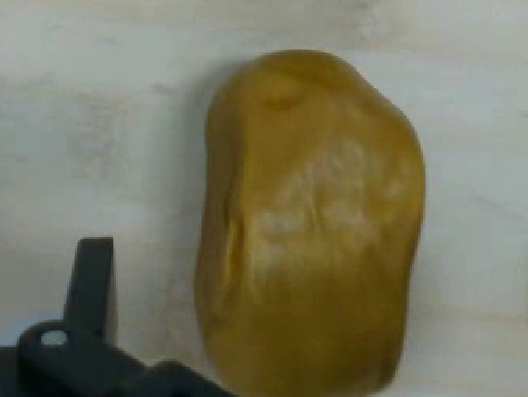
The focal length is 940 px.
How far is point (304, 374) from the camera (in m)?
0.21
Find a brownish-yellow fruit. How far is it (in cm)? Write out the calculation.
Pixel: (314, 200)
Edges: (203, 223), (417, 237)
Size in the image = sqrt((417 - 203)**2 + (237 - 223)**2) = 214 px
Real size ~ 5.0 cm
Depth = focal length * real size / size in the image = 940 * 5.0 / 214 = 22.0 cm
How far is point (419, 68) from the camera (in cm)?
26.0
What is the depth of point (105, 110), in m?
0.26
